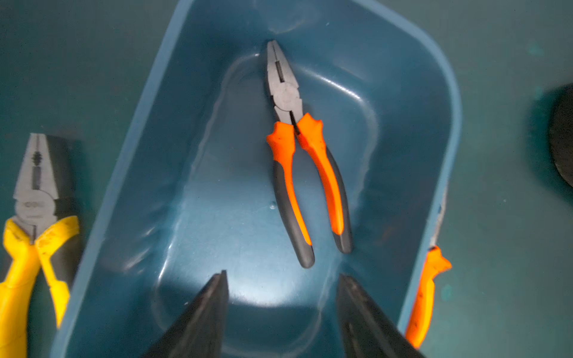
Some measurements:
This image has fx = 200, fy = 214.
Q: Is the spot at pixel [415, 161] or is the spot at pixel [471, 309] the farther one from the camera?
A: The spot at pixel [471, 309]
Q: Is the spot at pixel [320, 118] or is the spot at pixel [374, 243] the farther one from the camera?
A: The spot at pixel [320, 118]
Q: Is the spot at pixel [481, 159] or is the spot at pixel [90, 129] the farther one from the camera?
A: The spot at pixel [481, 159]
